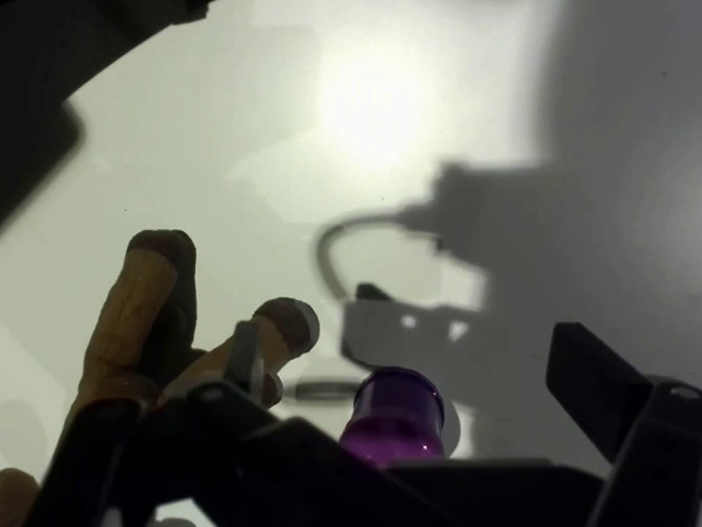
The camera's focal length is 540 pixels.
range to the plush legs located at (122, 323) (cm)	24.3
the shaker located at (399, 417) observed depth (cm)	23.2
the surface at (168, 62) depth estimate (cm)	26.9
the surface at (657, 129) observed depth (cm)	23.7
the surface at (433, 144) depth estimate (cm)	25.4
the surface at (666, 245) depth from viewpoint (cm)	24.6
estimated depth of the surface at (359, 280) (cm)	27.4
